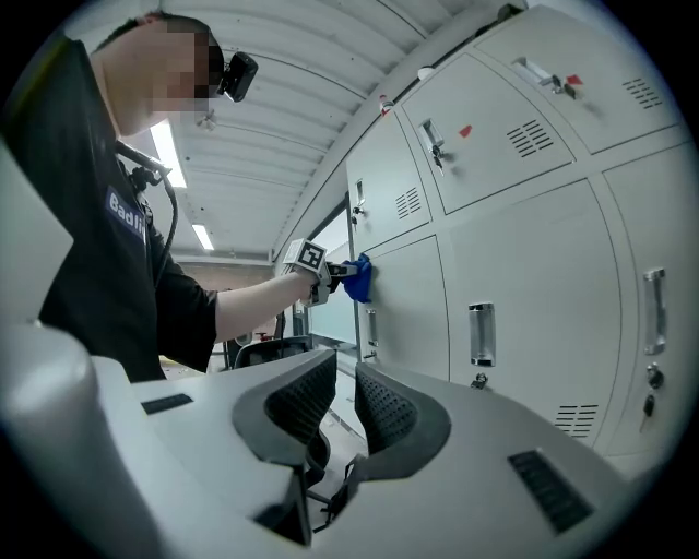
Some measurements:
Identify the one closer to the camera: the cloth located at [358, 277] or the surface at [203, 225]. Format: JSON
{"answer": "cloth located at [358, 277]"}
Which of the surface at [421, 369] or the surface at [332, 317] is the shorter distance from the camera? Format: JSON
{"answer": "surface at [421, 369]"}
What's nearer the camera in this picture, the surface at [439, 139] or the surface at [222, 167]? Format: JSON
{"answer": "surface at [439, 139]"}
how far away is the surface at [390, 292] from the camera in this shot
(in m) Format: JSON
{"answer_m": 0.418}
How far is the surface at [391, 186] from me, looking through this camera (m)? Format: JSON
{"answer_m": 0.425}
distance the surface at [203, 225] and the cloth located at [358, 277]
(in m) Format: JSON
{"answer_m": 3.459}
